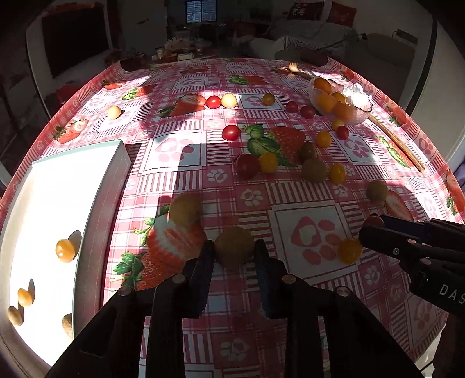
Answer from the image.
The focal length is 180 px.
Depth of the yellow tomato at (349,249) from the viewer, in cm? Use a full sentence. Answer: Along the camera's viewing axis, the yellow tomato at (349,249) is 11.7 centimeters out.
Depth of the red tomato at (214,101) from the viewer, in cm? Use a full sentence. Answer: Along the camera's viewing axis, the red tomato at (214,101) is 23.8 centimeters out.
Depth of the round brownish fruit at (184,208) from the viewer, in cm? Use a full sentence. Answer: Along the camera's viewing axis, the round brownish fruit at (184,208) is 12.9 centimeters out.
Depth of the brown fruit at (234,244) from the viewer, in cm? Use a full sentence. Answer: Along the camera's viewing axis, the brown fruit at (234,244) is 10.8 centimeters out.
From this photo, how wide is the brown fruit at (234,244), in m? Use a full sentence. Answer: From the image, the width of the brown fruit at (234,244) is estimated at 0.024 meters.
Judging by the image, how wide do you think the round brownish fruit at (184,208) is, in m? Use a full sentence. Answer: The physical width of the round brownish fruit at (184,208) comes out to 0.024 meters.
